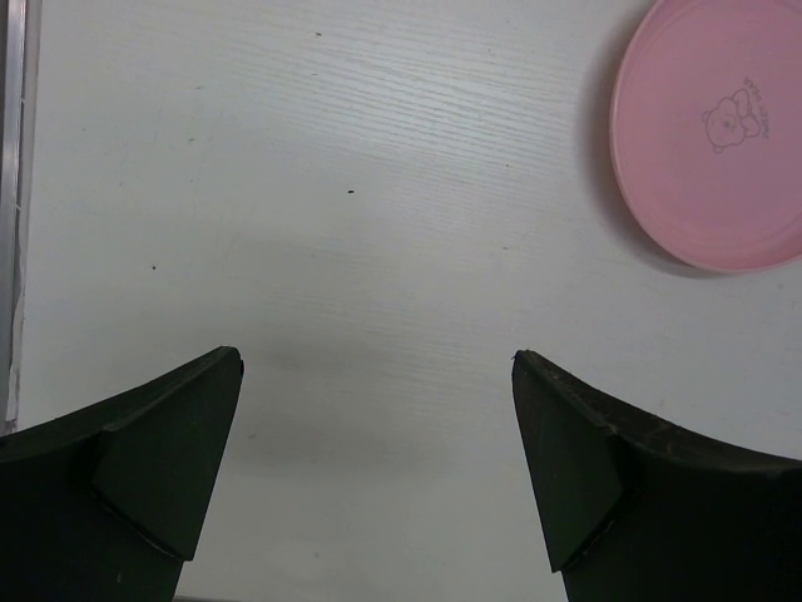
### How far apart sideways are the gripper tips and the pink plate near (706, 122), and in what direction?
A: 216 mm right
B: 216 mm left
A

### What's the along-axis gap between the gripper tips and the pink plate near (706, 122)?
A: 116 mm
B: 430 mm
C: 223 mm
C

